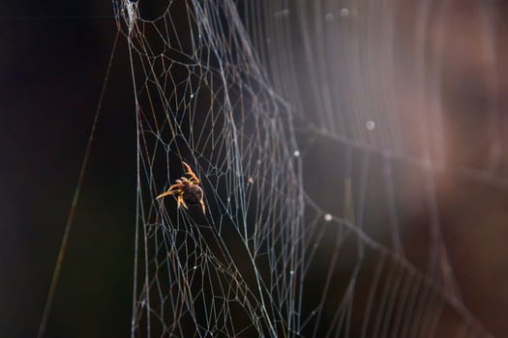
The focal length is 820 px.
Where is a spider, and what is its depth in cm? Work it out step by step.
Position in the image: (186, 189)
Edges: (182, 161), (188, 208)
Span in pixels = sqrt((188 - 182)^2 + (208 - 161)^2) = 47 px
True span ≈ 1.5 cm
Depth = focal length * true span / span in pixels = 820 * 1.5 / 47 = 26.2 cm
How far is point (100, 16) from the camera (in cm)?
30.8
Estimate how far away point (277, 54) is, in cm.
32.8
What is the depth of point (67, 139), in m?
0.327
